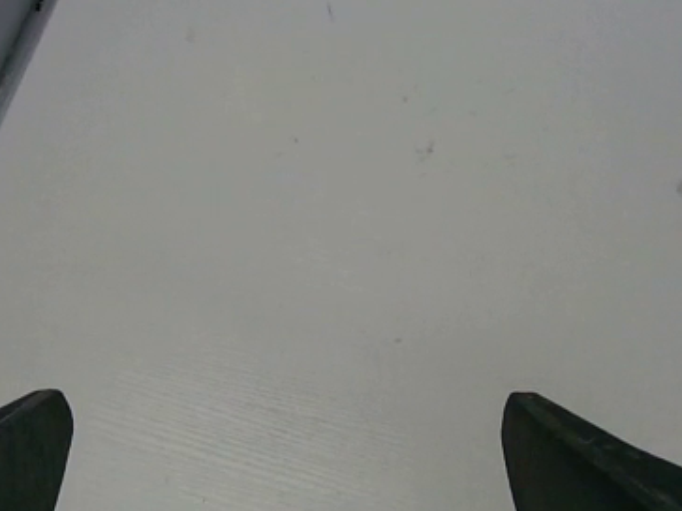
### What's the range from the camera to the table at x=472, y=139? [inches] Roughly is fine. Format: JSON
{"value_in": 21}

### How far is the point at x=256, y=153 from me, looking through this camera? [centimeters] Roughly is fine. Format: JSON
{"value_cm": 50}

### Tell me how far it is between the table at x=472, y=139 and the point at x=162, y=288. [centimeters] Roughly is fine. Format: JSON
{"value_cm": 24}

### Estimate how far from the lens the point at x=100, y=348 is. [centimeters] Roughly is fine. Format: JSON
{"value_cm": 44}

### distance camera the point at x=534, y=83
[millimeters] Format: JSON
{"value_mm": 554}

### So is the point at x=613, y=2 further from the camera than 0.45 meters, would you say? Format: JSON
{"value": true}

